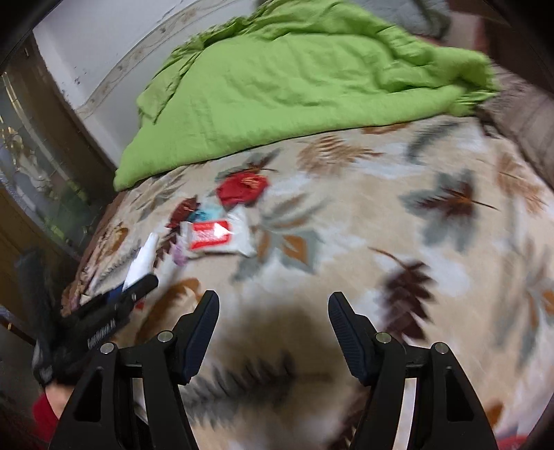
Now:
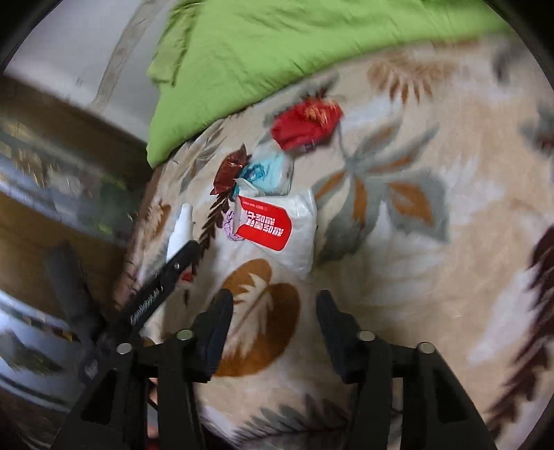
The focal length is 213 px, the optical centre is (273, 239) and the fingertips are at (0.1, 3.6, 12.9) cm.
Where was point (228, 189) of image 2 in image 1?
[178, 226]
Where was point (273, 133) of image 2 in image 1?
[217, 192]
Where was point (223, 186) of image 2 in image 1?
[176, 223]
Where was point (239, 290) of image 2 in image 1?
[175, 297]
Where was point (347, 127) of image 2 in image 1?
[270, 195]
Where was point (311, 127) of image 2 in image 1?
[244, 192]
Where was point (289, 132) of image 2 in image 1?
[228, 193]
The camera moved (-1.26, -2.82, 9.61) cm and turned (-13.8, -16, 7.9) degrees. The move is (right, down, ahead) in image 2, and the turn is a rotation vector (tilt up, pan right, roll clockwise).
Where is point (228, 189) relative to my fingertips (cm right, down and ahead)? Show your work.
Same point in image 1: (178, 226)
Lens distortion: small
Without the rotation = (178, 226) rotated by (13.8, 16, -7.9) degrees = (237, 185)
Shift in x = 237 − 228 = 9 px, too small to triangulate
Depth by eye ≈ 28.9 cm
Right of the camera ≈ -6.3 cm
Down from the camera ≈ -6.9 cm
Offset = (right, down, depth) − fingertips = (-6.3, -6.9, 28.9) − (0.1, 3.6, 12.9) = (-6.4, -10.5, 16.0) cm
Between the fingers? no
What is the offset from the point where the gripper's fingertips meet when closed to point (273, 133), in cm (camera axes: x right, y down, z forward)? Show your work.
Same point in image 1: (217, 192)
Lens distortion: small
Without the rotation = (217, 192) rotated by (13.8, 16, -7.9) degrees = (266, 142)
Shift in y = 142 − 133 = 9 px, too small to triangulate
Depth by eye ≈ 21.1 cm
Right of the camera ≈ 0.0 cm
Down from the camera ≈ -11.4 cm
Offset = (right, down, depth) − fingertips = (0.0, -11.4, 21.1) − (0.1, 3.6, 12.9) = (-0.1, -15.0, 8.2) cm
Between the fingers? no
